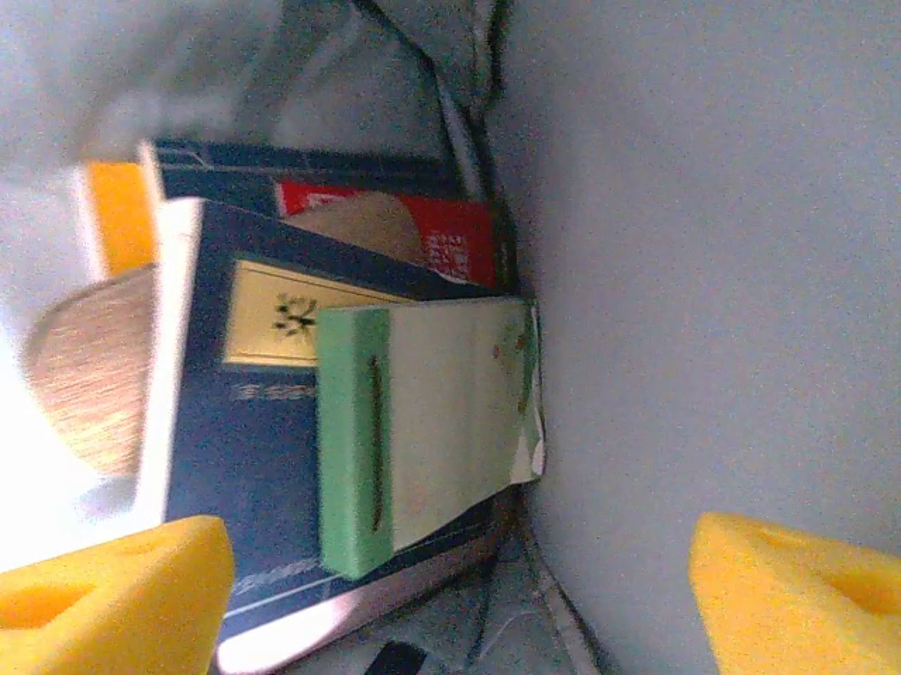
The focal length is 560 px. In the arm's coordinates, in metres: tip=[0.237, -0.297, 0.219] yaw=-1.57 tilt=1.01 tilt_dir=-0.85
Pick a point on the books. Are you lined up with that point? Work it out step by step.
Books: pixel (213, 466)
Where the gripper would land if lowered straight down: (199, 487)
Gap right in the image ≈ 0.003 m
Gap up in the image ≈ 0.006 m
Image right, in the arm's axes = (cos(yaw), sin(yaw)) = (cos(-1.57), sin(-1.57)) = (0.001, -1.000)
Image up, in the arm's axes = (-sin(yaw), cos(yaw)) = (1.000, 0.001)
Move = gap right * image right + gap up * image up = 0.003 * (0.001, -1.000) + 0.006 * (1.000, 0.001) = (0.006, -0.003) m
Goal = tip + move = (0.237, -0.297) + (0.006, -0.003) = (0.243, -0.300) m
Length of the move = sqrt(0.006^2 + (-0.003)^2) = 0.007 m
Lined up (within 0.02 m)? 0.007 < 0.02, so yes
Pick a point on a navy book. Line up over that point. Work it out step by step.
Navy book: pixel (241, 408)
Where the gripper would land if lowered straight down: (199, 487)
Gap right in the image ≈ 0.011 m
Gap up in the image ≈ 0.022 m
Image right, in the arm's axes = (cos(yaw), sin(yaw)) = (cos(-1.57), sin(-1.57)) = (0.001, -1.000)
Image up, in the arm's axes = (-sin(yaw), cos(yaw)) = (1.000, 0.001)
Move = gap right * image right + gap up * image up = 0.011 * (0.001, -1.000) + 0.022 * (1.000, 0.001) = (0.022, -0.011) m
Goal = tip + move = (0.237, -0.297) + (0.022, -0.011) = (0.259, -0.308) m
Length of the move = sqrt(0.022^2 + (-0.011)^2) = 0.025 m
Lined up already (within 0.02 m)? 0.025 >= 0.02, so no
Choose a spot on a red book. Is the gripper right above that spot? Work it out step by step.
Red book: pixel (451, 232)
Where the gripper would land if lowered straight down: (199, 487)
Gap right in the image ≈ 0.130 m
Gap up in the image ≈ 0.108 m
Image right, in the arm's axes = (cos(yaw), sin(yaw)) = (cos(-1.57), sin(-1.57)) = (0.001, -1.000)
Image up, in the arm's axes = (-sin(yaw), cos(yaw)) = (1.000, 0.001)
Move = gap right * image right + gap up * image up = 0.130 * (0.001, -1.000) + 0.108 * (1.000, 0.001) = (0.108, -0.130) m
Goal = tip + move = (0.237, -0.297) + (0.108, -0.130) = (0.345, -0.427) m
Length of the move = sqrt(0.108^2 + (-0.130)^2) = 0.169 m
Lined up (within 0.02 m)? 0.169 >= 0.02, so no
